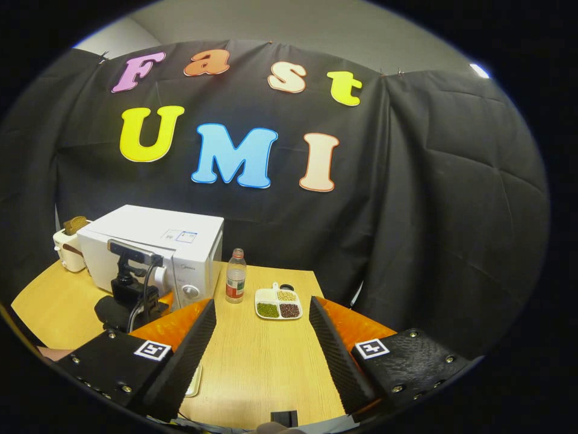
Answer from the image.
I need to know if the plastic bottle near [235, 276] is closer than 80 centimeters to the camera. Yes
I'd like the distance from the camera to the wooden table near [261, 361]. 33.4 centimeters
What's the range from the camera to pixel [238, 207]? 78.9 centimeters
